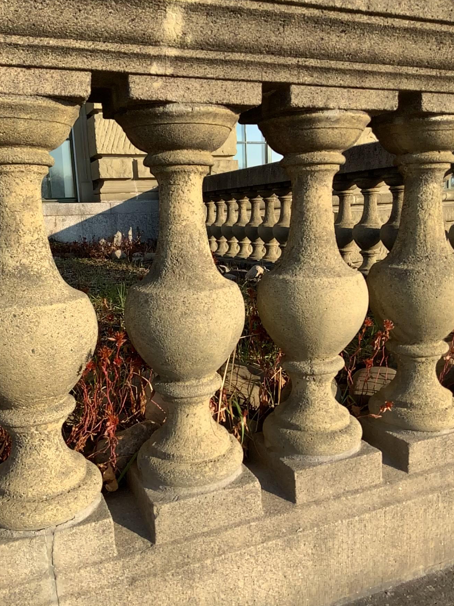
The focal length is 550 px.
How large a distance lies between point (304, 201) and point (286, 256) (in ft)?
0.34

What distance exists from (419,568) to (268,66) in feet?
3.15

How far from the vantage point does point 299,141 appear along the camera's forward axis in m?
0.93

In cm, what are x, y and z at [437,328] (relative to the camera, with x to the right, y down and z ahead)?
(41, 5, 108)

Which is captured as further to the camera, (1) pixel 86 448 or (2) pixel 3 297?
(1) pixel 86 448

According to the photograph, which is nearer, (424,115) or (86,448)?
(424,115)

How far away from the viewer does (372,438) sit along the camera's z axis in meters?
1.14

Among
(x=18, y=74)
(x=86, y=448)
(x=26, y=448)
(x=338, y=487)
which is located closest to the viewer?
(x=18, y=74)

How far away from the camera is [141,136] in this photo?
2.69 feet

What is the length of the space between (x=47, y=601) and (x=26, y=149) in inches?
25.3

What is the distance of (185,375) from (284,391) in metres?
0.27

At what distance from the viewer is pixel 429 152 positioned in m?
1.04

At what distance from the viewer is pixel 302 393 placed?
104 cm

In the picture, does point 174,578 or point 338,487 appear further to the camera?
point 338,487

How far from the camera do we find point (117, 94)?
78 cm

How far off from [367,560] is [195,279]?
0.62 m

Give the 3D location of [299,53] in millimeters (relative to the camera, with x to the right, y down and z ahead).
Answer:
(107, -369, 812)

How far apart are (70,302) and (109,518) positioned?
351 mm

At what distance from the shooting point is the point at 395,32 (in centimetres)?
85

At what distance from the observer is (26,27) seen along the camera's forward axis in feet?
2.19

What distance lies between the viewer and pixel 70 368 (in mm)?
809

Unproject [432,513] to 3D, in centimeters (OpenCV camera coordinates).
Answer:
(40, 41, 108)

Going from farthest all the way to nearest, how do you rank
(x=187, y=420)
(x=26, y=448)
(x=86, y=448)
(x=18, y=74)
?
(x=86, y=448) > (x=187, y=420) > (x=26, y=448) > (x=18, y=74)
